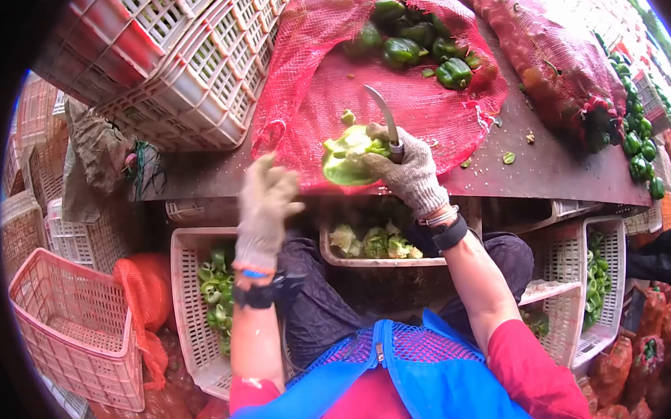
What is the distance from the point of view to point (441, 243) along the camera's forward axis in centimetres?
28.4

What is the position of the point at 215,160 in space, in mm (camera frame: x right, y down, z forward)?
(-283, -114, 491)

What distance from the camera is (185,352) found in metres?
0.51

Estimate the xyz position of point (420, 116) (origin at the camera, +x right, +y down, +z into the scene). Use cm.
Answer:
(17.1, -19.4, 43.4)

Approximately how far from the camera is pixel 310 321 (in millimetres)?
357

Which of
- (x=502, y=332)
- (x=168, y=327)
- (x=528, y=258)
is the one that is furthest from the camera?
(x=168, y=327)

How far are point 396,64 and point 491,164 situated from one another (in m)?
0.31

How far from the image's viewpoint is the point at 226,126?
0.42m

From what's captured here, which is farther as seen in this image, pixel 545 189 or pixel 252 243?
pixel 545 189

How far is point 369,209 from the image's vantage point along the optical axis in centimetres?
52.5

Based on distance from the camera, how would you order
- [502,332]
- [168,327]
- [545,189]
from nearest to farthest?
[502,332]
[545,189]
[168,327]

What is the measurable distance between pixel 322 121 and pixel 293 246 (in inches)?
10.44

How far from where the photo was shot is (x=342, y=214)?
0.54 meters

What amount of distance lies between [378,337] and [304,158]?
340 mm

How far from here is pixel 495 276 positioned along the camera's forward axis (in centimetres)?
25.4

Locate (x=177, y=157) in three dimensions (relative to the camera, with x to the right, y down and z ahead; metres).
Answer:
(-0.426, -0.139, 0.513)

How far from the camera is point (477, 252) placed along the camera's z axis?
0.27m

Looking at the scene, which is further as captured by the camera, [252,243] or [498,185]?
[498,185]

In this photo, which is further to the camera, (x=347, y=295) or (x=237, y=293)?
(x=347, y=295)

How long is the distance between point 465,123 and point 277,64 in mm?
428

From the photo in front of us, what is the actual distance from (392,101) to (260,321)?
1.509 ft

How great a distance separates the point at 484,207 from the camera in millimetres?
692

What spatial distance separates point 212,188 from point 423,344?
500mm
